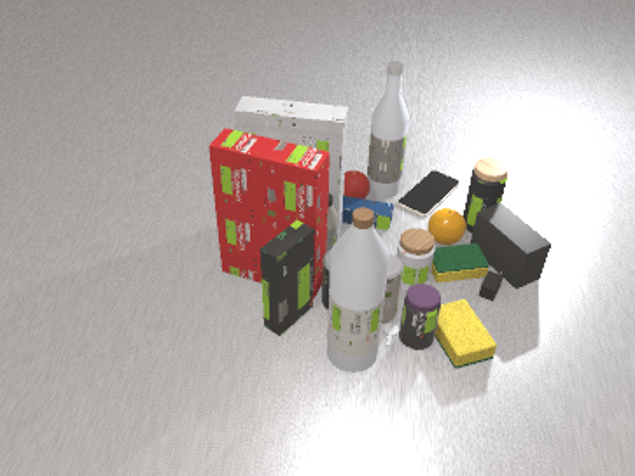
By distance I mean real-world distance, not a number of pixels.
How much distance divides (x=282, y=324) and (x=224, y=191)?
25.5 centimetres

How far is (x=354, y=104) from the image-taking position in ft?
5.919

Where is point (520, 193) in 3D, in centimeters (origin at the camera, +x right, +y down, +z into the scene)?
(44.7, -9.9, 152.7)

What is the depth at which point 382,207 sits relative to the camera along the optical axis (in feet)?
4.668

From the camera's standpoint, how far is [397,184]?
4.914 ft

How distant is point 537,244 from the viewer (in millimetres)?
1264

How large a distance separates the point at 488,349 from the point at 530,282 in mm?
226

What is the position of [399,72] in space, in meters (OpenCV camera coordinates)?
(0.159, -0.321, 1.332)

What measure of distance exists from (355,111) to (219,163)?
0.717 meters

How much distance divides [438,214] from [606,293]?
1.124 feet

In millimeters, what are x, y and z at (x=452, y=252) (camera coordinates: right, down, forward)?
(260, 29, 1330)

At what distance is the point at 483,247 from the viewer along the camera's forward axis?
1.351 meters

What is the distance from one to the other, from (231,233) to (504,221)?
518 millimetres

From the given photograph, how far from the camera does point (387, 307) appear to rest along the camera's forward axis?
1201 mm

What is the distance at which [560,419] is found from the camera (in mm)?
1093

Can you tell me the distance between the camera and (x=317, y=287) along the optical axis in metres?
1.276

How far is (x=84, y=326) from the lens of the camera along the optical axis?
1212 millimetres
